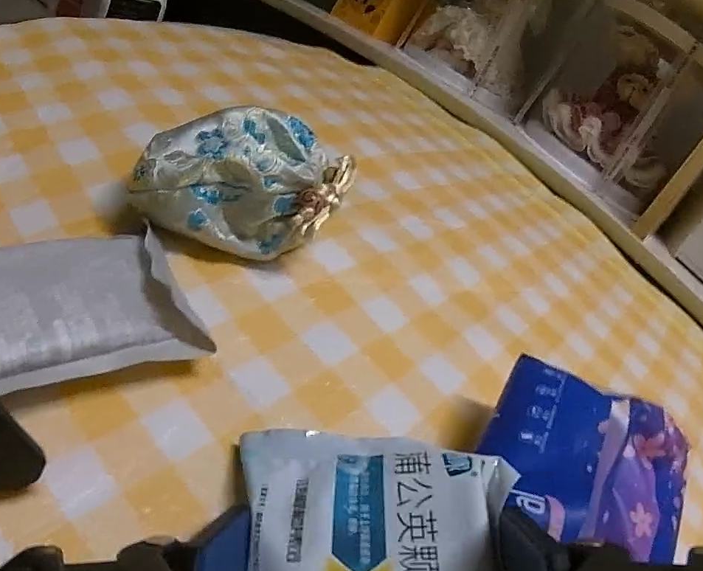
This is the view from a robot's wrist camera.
Determine the distance from the point at 255,117 to the white-and-blue sachet at 382,519. Roughly is fine.
Answer: ~0.18 metres
